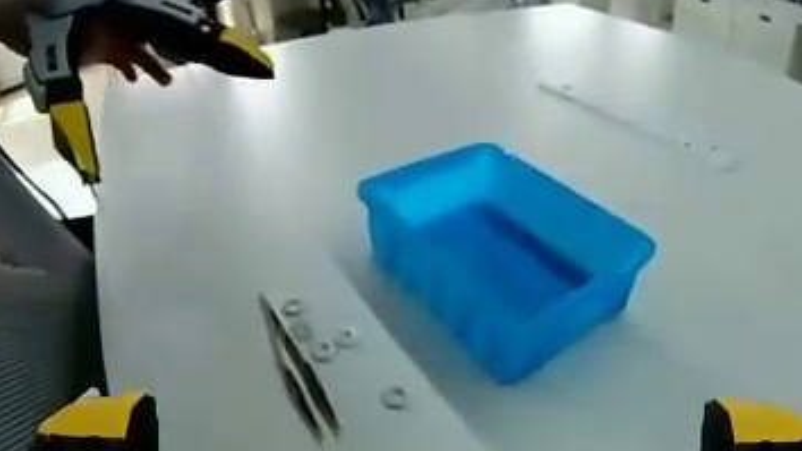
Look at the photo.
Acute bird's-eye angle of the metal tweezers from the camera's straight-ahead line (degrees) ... 28 deg
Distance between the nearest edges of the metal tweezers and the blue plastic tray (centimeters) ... 7.6 centimetres
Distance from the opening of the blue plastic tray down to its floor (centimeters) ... 5.0 centimetres
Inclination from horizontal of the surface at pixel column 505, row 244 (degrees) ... 2 deg
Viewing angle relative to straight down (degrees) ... 54 deg
